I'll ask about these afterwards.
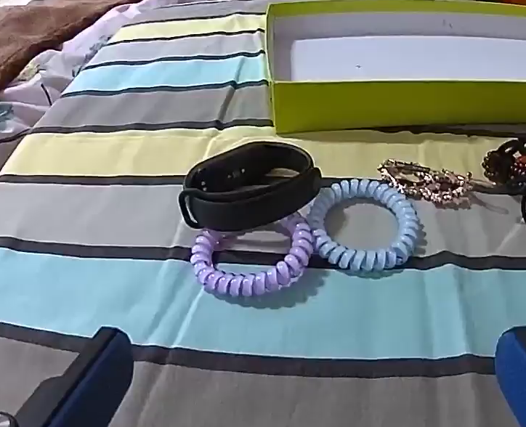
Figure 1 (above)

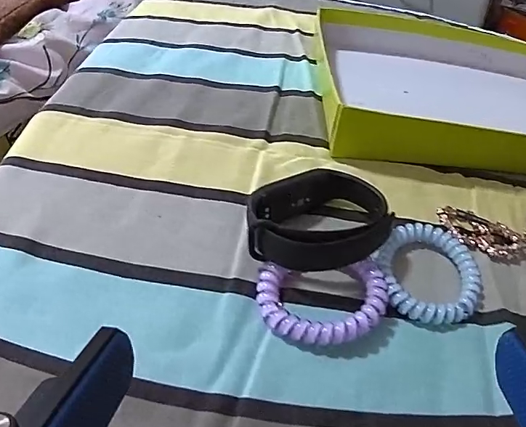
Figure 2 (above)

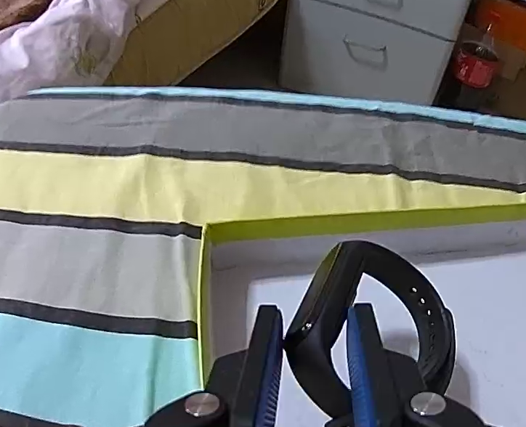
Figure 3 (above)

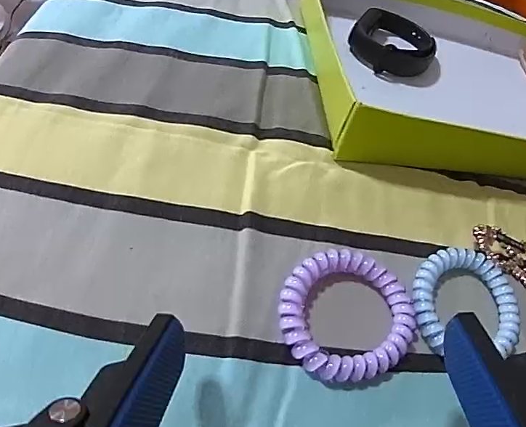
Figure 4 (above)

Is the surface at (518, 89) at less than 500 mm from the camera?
Yes.
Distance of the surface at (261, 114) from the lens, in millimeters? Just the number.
215
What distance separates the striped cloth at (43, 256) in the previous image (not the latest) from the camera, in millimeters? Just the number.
201
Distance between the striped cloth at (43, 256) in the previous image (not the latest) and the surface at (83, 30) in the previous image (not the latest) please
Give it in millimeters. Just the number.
361
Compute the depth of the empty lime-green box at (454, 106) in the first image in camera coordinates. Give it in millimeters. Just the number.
245
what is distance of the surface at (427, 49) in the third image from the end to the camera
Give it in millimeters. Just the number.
342
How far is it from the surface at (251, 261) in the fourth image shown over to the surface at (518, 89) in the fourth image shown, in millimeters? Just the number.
253
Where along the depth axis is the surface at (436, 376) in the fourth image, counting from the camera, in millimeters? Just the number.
151
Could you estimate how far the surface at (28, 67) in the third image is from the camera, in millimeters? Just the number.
403
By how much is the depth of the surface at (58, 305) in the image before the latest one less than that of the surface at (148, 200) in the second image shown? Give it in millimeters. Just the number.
31
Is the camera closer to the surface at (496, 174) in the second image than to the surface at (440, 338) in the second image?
No.
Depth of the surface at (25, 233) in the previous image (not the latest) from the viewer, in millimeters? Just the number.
208
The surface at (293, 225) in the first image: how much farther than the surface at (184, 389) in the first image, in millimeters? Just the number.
43
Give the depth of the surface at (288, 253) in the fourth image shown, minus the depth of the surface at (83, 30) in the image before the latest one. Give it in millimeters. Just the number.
-286
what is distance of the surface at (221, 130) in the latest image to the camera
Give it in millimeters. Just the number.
205
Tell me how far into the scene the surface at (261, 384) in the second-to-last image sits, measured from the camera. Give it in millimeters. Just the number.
84
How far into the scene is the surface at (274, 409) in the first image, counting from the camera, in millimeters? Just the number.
146
